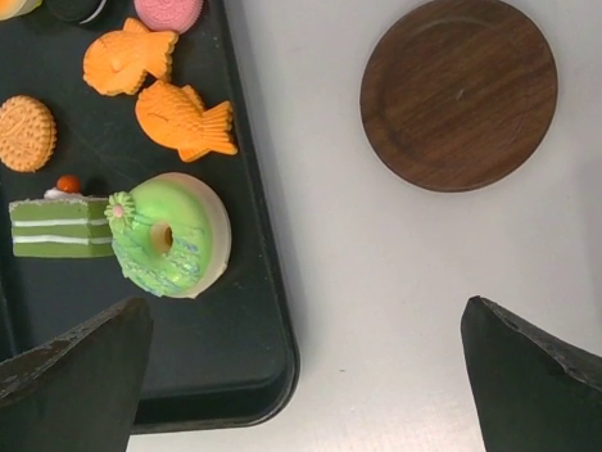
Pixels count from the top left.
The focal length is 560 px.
Operator: Which border of the image, right or left, is nearer to the round wooden coaster seen at (x=461, y=71)?
Robot: right
Operator: For the slowest grab of the green doughnut, should the gripper parked at the left or right edge of the picture be used?
Robot: right
Operator: If the green doughnut were shoved to the left across the picture, would it head toward the edge or the middle?
Robot: the edge
